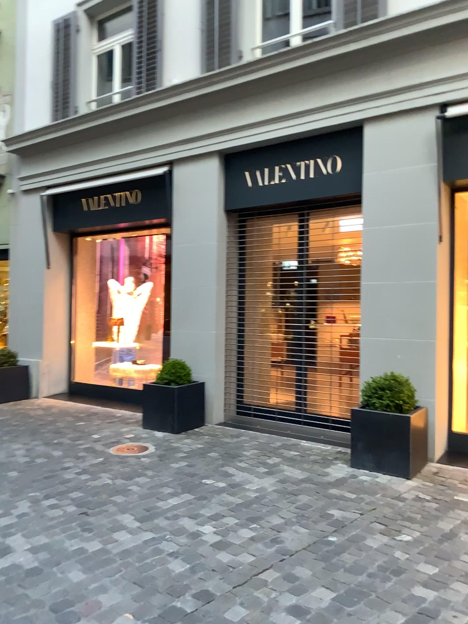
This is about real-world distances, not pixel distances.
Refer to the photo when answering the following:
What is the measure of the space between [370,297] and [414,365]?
74 cm

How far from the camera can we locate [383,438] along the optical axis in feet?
13.9

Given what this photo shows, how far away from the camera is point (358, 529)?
312cm

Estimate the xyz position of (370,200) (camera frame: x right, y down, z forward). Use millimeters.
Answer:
(1300, -995, 4906)

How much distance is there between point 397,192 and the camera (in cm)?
477

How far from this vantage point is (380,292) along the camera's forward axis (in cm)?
484

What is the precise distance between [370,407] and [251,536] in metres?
1.75

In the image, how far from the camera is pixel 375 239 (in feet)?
16.0

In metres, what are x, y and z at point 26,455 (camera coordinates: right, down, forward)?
(-1.85, 1.35, 4.67)

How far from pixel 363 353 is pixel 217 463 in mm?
1724

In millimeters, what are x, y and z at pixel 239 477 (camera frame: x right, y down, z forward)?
(46, 1357, 4082)

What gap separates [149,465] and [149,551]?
158 cm

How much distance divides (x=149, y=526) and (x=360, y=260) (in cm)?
308

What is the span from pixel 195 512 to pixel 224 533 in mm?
384

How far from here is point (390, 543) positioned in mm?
2922

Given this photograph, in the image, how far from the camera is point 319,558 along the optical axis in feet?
9.06

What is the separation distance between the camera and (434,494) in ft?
12.0

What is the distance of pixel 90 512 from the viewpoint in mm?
3381
